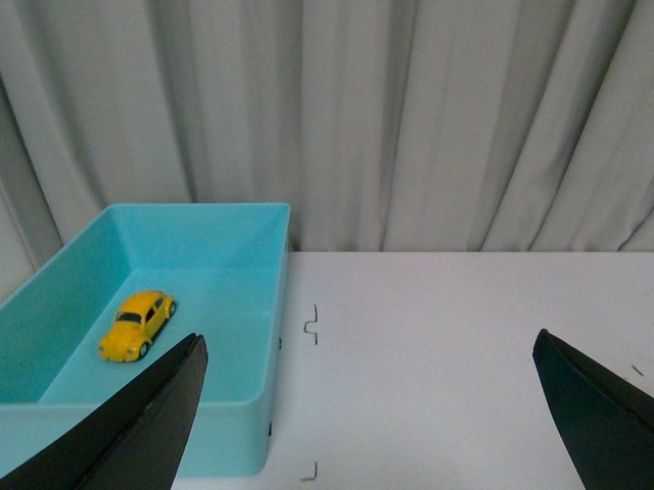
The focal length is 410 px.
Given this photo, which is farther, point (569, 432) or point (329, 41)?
point (329, 41)

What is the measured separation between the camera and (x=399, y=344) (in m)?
0.47

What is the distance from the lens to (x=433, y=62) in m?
0.46

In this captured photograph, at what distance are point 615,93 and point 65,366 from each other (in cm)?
69.2

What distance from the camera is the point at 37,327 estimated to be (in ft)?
1.30

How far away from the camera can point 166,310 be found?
476 millimetres

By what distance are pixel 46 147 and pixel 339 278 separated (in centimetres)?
40.8

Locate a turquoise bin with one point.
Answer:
(268, 307)

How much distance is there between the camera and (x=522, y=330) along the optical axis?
1.627 feet

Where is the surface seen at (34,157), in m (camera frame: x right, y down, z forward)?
(-0.368, -0.117, 0.508)

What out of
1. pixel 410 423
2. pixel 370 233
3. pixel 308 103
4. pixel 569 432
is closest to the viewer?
pixel 569 432

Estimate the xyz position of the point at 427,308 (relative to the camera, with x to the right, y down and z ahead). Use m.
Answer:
(0.130, 0.074, 0.524)

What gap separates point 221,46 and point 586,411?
48.4 cm

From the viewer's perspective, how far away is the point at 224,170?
1.753ft

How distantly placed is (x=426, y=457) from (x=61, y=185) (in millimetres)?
536

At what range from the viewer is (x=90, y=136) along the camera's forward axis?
51.3 cm

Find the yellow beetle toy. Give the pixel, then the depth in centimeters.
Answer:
(138, 323), 43.3 centimeters

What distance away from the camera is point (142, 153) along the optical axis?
51.3 cm

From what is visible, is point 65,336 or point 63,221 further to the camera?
point 63,221
